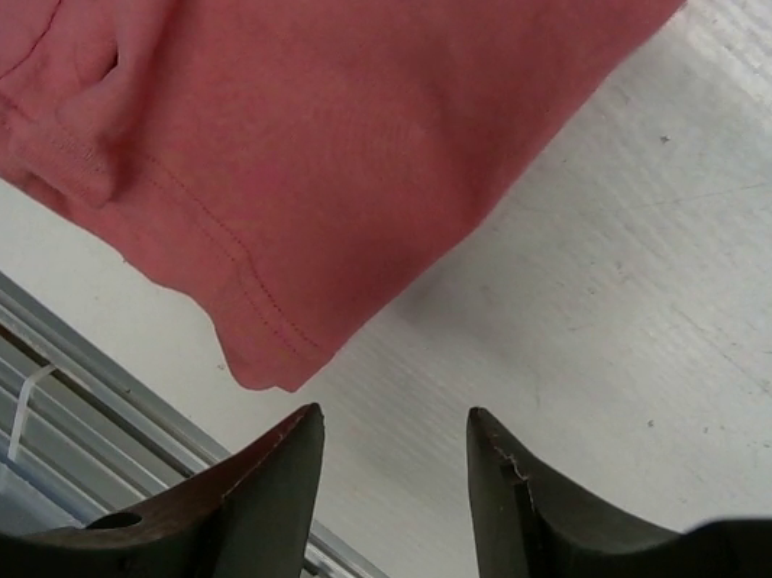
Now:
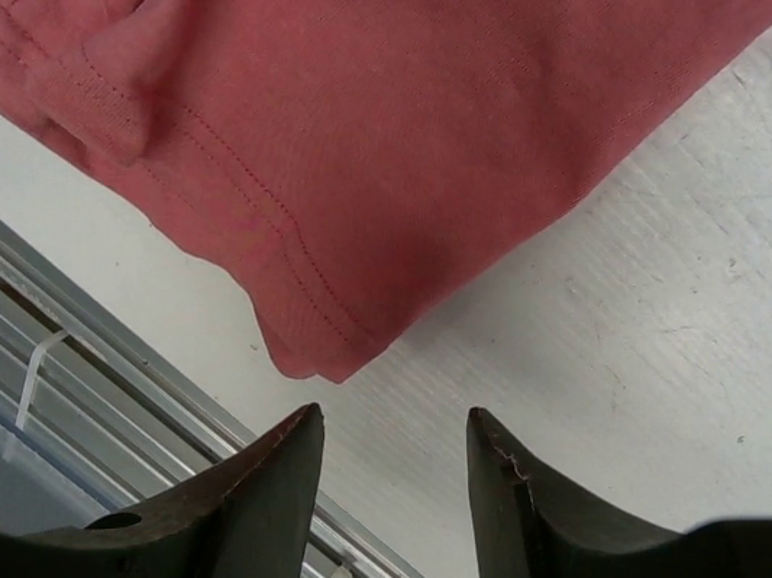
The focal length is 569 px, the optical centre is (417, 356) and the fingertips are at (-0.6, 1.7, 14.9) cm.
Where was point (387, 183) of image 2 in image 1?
[322, 213]
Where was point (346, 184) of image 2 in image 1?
[288, 216]
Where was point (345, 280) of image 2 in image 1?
[291, 299]
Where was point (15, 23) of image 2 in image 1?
[1, 95]
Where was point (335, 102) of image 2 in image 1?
[273, 147]
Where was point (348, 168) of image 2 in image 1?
[288, 202]
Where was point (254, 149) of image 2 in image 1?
[208, 190]
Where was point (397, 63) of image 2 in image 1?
[322, 112]
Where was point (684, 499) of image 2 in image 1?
[611, 483]
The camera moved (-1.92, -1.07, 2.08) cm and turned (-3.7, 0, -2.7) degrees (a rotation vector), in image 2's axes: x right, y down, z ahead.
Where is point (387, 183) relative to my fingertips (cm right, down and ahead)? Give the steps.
Same point in image 1: (322, 213)
Lens distortion: small
Without the rotation = (322, 213) rotated by (3.7, 0, 2.7) degrees = (328, 169)
Disparity in x = 328 − 387 = -59 px
Pixels from centre = 328 − 417 = -89 px
Depth = (focal length × move right − pixels from centre × move ahead) ÷ disparity = (569 × (-1.92) − (-89) × 2.08) ÷ (-59) = (-1092.48 − (-185.12)) ÷ (-59) = -907.36 ÷ (-59) = 15.4 cm
Right of the camera = (x − centre x) × depth ÷ focal length = (387 − 417) × 15.4 ÷ 569 = -0.8 cm
Down from the camera = (y − centre y) × depth ÷ focal length = (183 − 356) × 15.4 ÷ 569 = -4.7 cm
Offset = (right, down, depth) − fingertips = (-0.8, -4.7, 15.4) − (-0.6, 1.7, 14.9) = (-0.2, -6.4, 0.5) cm
Between the fingers? no
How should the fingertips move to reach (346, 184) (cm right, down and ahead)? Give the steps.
Same point in image 1: (288, 216)
Lens distortion: small
Without the rotation = (288, 216) rotated by (3.7, 0, 2.7) degrees = (293, 170)
Disparity in x = 293 − 346 = -53 px
Pixels from centre = 293 − 417 = -124 px
Depth = (focal length × move right − pixels from centre × move ahead) ÷ disparity = (569 × (-1.92) − (-124) × 2.08) ÷ (-53) = (-1092.48 − (-257.92)) ÷ (-53) = -834.56 ÷ (-53) = 15.7 cm
Right of the camera = (x − centre x) × depth ÷ focal length = (346 − 417) × 15.7 ÷ 569 = -2.0 cm
Down from the camera = (y − centre y) × depth ÷ focal length = (184 − 356) × 15.7 ÷ 569 = -4.7 cm
Offset = (right, down, depth) − fingertips = (-2.0, -4.7, 15.7) − (-0.6, 1.7, 14.9) = (-1.4, -6.4, 0.8) cm
Between the fingers? no
